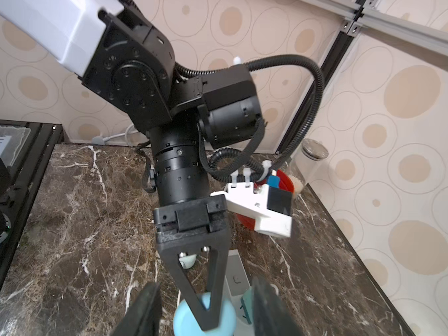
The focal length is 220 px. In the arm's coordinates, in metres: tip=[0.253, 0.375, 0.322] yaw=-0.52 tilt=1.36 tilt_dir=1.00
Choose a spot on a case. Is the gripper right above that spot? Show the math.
Case: at (188, 335)
Going straight down, the gripper lands: below the picture
Offset right in the picture ≈ 0.018 m
Offset up in the picture ≈ 0.021 m
Picture right, in the arm's axes = (cos(yaw), sin(yaw)) = (cos(-0.52), sin(-0.52)) = (0.868, -0.497)
Picture up, in the arm's axes = (-sin(yaw), cos(yaw)) = (0.497, 0.868)
Move = offset right × picture right + offset up × picture up = 0.018 × (0.868, -0.497) + 0.021 × (0.497, 0.868) = (0.026, 0.009) m
New position = tip + move = (0.253, 0.375) + (0.026, 0.009) = (0.279, 0.384) m
Distance to move = √(0.026² + 0.009²) = 0.028 m
Lined up (within 0.02 m)? 0.028 ≥ 0.02, so no
